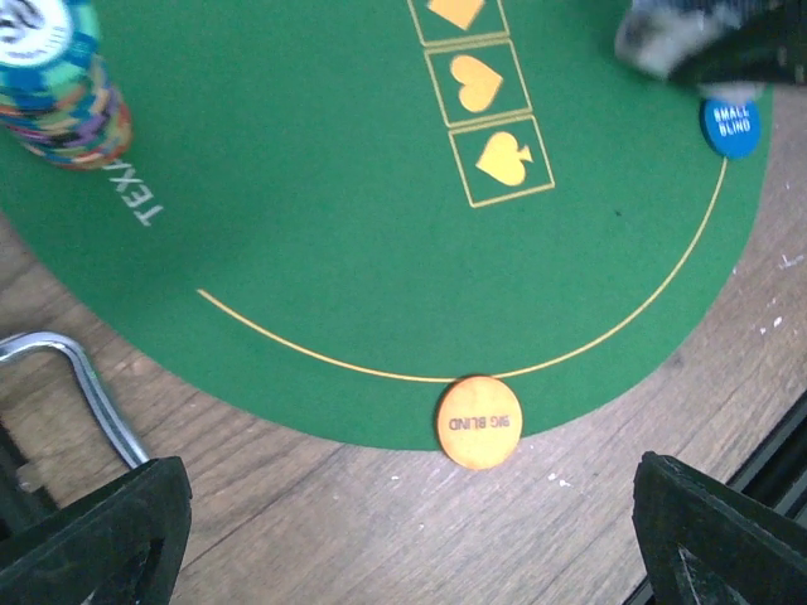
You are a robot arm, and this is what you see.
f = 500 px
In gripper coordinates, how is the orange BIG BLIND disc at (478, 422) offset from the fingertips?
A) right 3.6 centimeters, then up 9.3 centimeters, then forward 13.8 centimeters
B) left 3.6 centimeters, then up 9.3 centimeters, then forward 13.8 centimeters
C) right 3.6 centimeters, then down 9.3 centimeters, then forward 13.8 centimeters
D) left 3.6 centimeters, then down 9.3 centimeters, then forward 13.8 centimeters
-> C)
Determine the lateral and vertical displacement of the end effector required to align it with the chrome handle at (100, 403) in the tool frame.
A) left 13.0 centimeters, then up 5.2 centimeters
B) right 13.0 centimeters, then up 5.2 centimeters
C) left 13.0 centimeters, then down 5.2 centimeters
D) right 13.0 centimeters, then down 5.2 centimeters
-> C)
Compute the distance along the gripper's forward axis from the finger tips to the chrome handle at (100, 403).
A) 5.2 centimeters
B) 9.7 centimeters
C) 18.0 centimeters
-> B)
